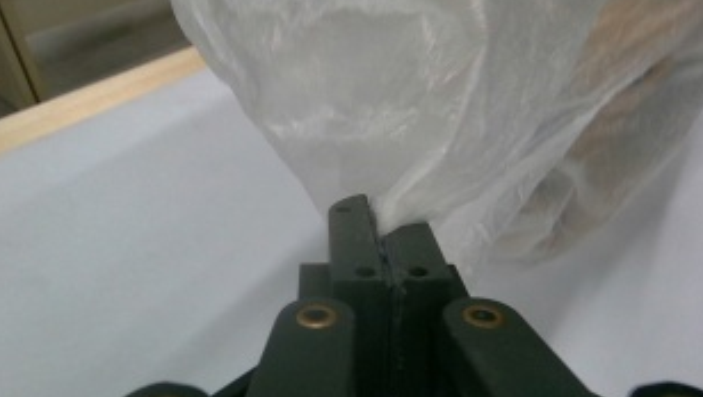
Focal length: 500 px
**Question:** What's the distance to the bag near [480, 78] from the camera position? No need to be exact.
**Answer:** From the viewpoint of this photo, the bag near [480, 78] is 12 cm away.

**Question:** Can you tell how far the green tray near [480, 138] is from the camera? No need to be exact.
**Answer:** No green tray in view, so I can't say.

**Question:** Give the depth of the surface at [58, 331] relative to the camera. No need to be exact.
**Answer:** In camera coordinates, the surface at [58, 331] has a depth of 22 cm.

